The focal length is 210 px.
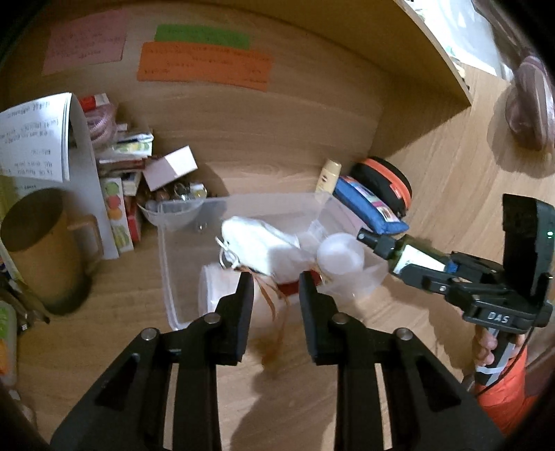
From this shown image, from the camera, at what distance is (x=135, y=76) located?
191 mm

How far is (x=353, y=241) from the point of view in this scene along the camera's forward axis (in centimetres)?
26.7

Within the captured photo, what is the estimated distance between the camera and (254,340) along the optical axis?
0.634ft

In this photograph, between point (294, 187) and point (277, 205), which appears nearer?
point (277, 205)

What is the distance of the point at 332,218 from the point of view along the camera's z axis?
32.8 centimetres

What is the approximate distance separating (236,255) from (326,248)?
0.13 m

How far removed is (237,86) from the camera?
0.905 ft

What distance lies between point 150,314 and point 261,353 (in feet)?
0.40

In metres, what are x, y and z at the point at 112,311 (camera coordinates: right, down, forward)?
(-0.179, 0.094, 0.165)

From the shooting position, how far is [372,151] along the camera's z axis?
0.48m

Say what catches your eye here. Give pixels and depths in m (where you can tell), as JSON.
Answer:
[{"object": "white round container", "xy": [341, 249], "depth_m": 0.266}, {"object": "orange braided cord", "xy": [266, 295]}, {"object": "white pouch", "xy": [259, 249], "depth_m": 0.197}]

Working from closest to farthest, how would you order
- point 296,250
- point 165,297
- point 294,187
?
point 165,297 → point 296,250 → point 294,187

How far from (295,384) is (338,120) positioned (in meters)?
0.45

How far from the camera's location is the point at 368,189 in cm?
43.3

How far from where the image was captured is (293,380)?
0.540ft

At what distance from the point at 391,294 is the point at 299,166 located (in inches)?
11.82

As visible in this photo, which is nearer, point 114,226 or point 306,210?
point 114,226

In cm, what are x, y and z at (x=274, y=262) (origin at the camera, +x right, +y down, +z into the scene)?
(-0.3, 3.4, 19.3)
